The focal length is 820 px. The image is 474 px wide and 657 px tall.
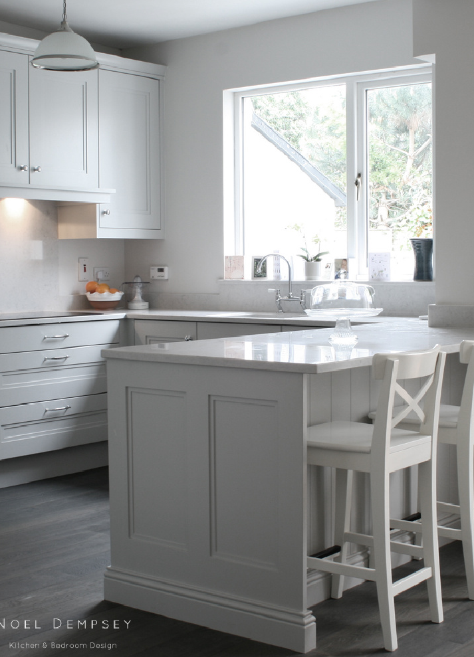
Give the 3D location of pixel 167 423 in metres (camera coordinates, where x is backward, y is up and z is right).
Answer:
(-2.50, -0.29, -0.21)

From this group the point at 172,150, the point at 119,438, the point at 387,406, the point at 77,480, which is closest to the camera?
the point at 387,406

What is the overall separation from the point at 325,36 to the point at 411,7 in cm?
56

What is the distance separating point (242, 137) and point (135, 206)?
0.79 m

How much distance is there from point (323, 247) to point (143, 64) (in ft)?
5.25

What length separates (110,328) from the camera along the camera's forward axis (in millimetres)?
4588

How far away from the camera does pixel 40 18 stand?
4590 mm

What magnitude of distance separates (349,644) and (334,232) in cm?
283

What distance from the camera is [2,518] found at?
3.56 m

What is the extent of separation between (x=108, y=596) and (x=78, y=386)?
1905 millimetres

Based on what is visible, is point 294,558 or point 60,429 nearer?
point 294,558

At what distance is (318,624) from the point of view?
2.42 metres

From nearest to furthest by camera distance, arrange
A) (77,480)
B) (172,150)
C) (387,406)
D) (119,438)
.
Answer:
(387,406), (119,438), (77,480), (172,150)

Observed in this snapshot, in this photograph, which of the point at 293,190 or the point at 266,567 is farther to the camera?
the point at 293,190

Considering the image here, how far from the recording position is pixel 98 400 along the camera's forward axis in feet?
14.8

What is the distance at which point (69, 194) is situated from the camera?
4608 millimetres

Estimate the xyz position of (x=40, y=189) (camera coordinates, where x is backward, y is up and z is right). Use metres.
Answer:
(-4.48, 0.76, -1.08)

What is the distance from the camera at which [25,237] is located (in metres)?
4.82

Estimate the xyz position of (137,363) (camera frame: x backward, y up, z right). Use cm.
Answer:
(-256, -11, -31)

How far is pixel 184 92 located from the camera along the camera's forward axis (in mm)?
5099

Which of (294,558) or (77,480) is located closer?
(294,558)

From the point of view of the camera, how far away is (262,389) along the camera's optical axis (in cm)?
229

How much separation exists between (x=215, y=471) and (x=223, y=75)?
10.5 feet
